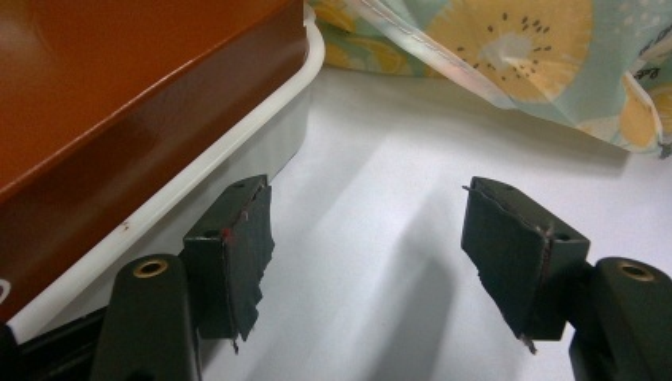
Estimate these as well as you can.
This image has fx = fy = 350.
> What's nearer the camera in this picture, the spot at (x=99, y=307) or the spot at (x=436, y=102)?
the spot at (x=99, y=307)
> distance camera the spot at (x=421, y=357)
9.9 cm
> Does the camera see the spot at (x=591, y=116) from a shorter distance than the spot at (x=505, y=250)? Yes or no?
no
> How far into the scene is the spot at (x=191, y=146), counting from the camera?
8.0 cm
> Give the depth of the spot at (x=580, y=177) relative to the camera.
14.1 cm
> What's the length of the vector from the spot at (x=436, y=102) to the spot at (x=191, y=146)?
11.5 cm
